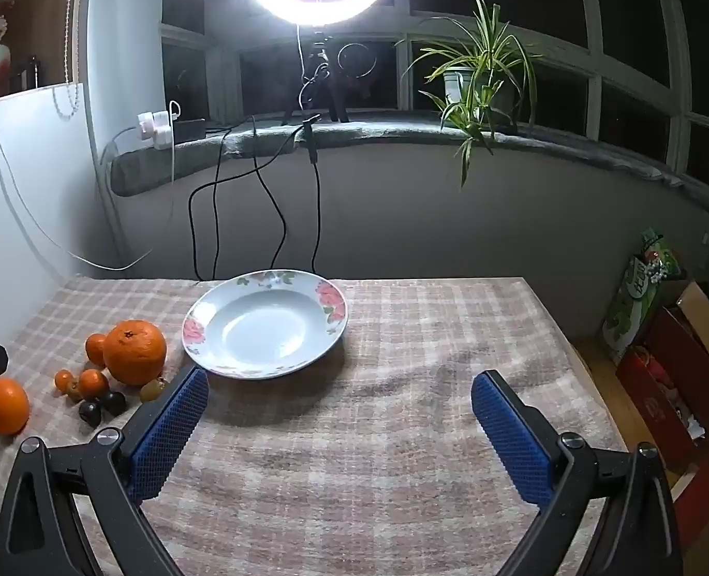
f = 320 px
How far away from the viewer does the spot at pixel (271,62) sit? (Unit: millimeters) About 1010mm from the camera.
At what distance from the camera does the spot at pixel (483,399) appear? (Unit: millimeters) Looks like 101mm.
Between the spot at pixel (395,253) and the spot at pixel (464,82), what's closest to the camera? the spot at pixel (464,82)
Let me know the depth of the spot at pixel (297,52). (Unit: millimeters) That's 986mm.
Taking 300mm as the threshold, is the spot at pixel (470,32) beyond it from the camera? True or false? true
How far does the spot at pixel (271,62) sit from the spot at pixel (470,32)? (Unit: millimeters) Just about 888mm.
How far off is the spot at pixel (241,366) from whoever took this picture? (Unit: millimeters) Roughly 286mm from the viewpoint.
